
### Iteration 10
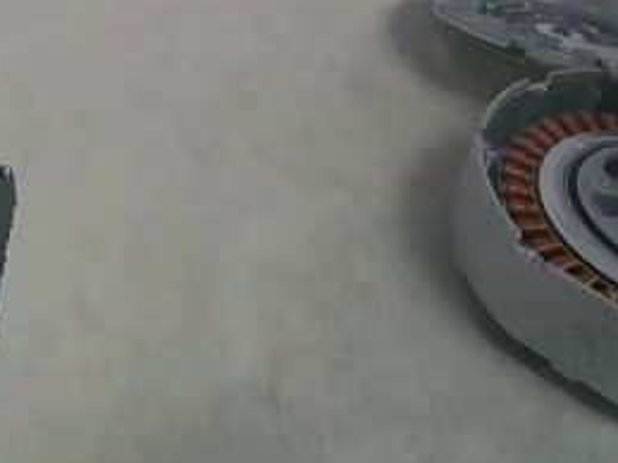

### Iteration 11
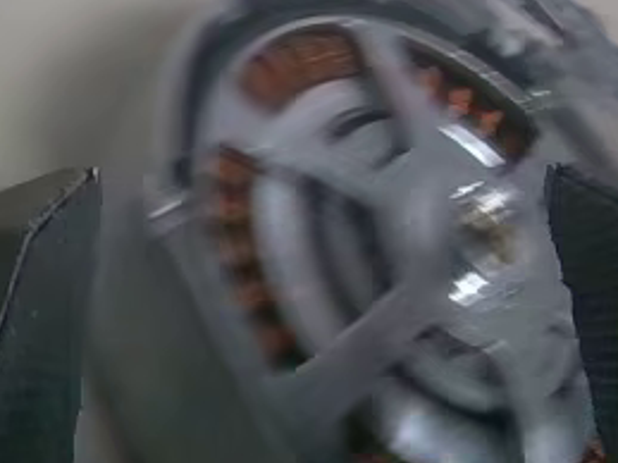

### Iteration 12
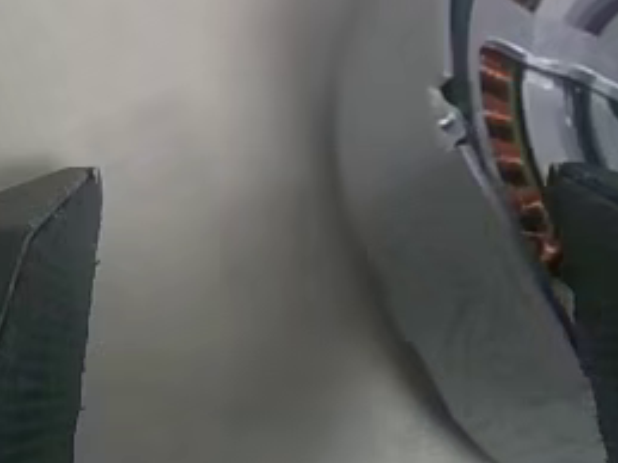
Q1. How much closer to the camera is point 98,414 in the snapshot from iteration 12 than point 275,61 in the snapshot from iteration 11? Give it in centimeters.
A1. 3.1 centimetres

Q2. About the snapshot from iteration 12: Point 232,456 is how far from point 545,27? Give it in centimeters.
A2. ~6.5 centimetres


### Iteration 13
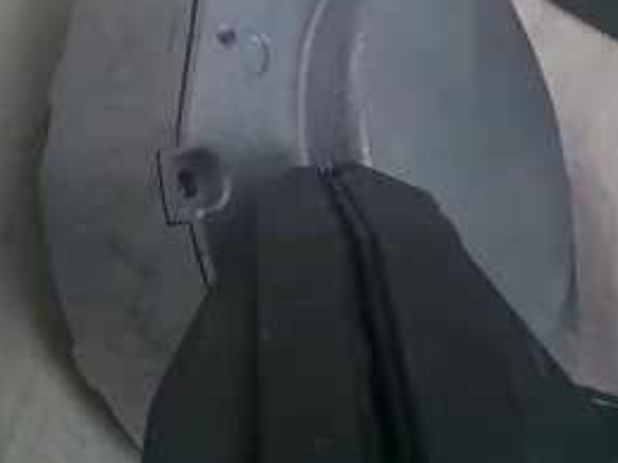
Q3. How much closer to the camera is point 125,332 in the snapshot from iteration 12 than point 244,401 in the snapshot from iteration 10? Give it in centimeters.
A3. 6.9 centimetres

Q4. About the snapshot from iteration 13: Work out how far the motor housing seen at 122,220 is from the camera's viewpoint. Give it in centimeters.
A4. ~10.5 centimetres

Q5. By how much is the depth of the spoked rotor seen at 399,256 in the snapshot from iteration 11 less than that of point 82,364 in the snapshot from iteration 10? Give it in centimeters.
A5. 4.8 centimetres

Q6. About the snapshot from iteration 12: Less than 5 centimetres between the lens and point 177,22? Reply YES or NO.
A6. NO

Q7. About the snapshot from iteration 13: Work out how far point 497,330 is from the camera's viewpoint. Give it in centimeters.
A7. ~7.2 centimetres

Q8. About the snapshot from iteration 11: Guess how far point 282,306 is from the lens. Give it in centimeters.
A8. ~10.7 centimetres

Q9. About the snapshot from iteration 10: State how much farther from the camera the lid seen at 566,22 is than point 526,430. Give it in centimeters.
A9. ~8.5 centimetres

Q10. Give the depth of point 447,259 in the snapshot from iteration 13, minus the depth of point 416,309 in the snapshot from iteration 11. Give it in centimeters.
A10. -4.1 centimetres

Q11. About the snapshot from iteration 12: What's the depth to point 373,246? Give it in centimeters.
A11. ~11.5 centimetres

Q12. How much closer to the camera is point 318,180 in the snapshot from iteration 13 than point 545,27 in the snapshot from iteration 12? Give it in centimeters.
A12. 2.3 centimetres

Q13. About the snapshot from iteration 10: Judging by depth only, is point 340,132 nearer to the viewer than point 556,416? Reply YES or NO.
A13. NO

